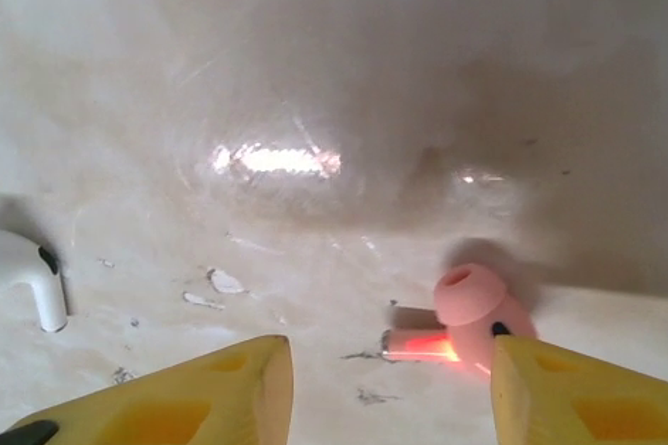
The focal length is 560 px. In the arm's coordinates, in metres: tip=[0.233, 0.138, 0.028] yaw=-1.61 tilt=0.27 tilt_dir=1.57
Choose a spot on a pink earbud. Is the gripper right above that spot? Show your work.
Pink earbud: pixel (478, 309)
Where the gripper would land: (419, 286)
Offset right in the image ≈ 0.013 m
Offset up in the image ≈ 0.006 m, after correcting for the viewing angle (in raw pixels, the point is below the landing spot)
Image right, in the arm's axes = (cos(yaw), sin(yaw)) = (cos(-1.61), sin(-1.61)) = (-0.039, -0.999)
Image up, in the arm's axes = (-sin(yaw), cos(yaw)) = (0.999, -0.039)
Move = offset right * image right + offset up * image up = 0.013 * (-0.039, -0.999) + 0.006 * (0.999, -0.039) = (0.005, -0.013) m
Target = tip + move = (0.233, 0.138) + (0.005, -0.013) = (0.238, 0.125) m
Length of the move = sqrt(0.005^2 + (-0.013)^2) = 0.014 m
Lined up (within 0.02 m)? 0.014 < 0.02, so yes
